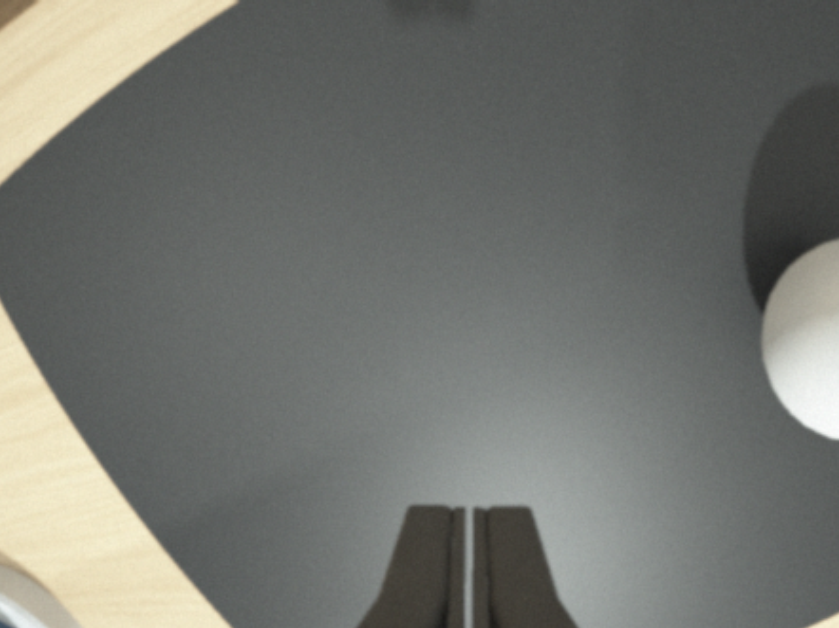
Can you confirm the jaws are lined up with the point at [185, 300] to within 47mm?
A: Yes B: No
B
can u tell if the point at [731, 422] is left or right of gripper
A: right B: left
A
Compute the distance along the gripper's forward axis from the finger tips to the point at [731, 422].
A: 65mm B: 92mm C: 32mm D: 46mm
B
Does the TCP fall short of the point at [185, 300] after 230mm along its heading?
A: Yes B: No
B
